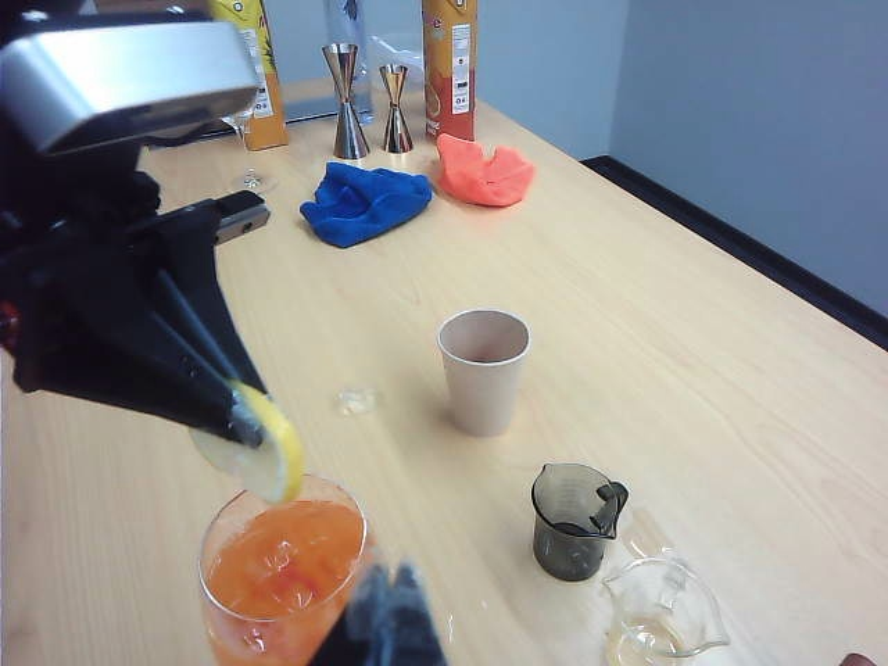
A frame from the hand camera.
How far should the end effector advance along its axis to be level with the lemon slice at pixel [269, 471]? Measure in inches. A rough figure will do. 4
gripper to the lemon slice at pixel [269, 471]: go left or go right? left
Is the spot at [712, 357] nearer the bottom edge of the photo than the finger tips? no
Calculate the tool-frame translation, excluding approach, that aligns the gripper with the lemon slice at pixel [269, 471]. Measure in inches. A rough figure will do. 2 to the left, 3 down
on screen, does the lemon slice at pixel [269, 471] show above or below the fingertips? above
